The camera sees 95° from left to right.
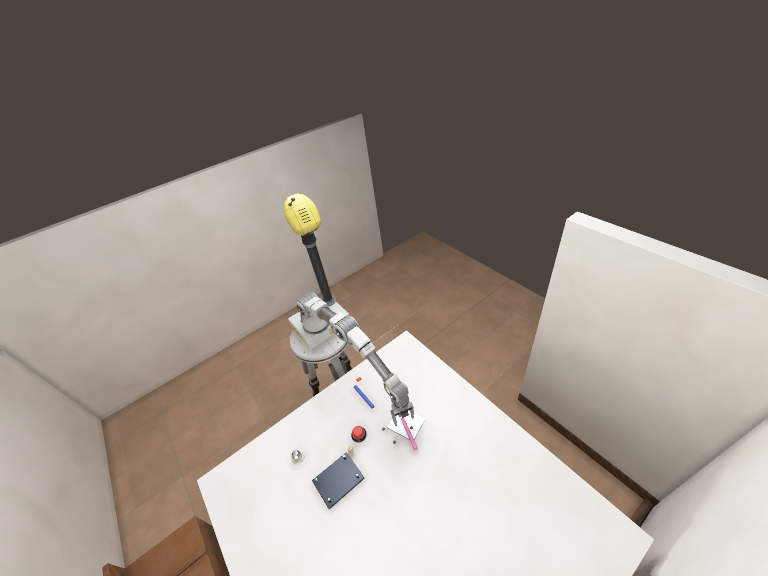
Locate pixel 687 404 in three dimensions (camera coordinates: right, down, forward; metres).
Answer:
(1.250, 0.480, 1.453)

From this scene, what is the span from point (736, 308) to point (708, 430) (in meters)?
0.617

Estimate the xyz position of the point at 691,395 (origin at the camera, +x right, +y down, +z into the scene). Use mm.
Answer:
(1237, 433, 1420)

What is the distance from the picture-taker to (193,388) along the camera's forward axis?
2839 millimetres

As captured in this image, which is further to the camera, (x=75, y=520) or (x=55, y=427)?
(x=55, y=427)

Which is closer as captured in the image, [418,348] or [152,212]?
[418,348]

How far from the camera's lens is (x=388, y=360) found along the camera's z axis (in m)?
1.916

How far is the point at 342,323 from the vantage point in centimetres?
148.8

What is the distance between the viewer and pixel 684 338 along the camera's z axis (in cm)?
132.8

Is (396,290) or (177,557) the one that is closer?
(177,557)

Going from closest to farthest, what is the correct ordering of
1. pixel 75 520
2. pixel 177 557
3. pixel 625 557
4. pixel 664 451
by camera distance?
pixel 625 557 < pixel 177 557 < pixel 664 451 < pixel 75 520

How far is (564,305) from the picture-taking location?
67.19 inches

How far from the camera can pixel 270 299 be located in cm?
316.5

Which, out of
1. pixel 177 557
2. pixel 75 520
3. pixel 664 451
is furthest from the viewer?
pixel 75 520

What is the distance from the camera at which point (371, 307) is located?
326.6cm

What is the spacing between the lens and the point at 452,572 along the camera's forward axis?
123.2 cm

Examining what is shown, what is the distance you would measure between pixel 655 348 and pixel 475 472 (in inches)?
35.22

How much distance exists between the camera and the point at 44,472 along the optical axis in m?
1.848

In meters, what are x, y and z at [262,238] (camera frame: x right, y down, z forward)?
(-0.973, -0.396, 2.826)

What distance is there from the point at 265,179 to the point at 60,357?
1806 mm

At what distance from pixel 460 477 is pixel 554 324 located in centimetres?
89.9

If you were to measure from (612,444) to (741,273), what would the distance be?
1.201 meters

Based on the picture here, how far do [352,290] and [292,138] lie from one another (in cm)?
146.8
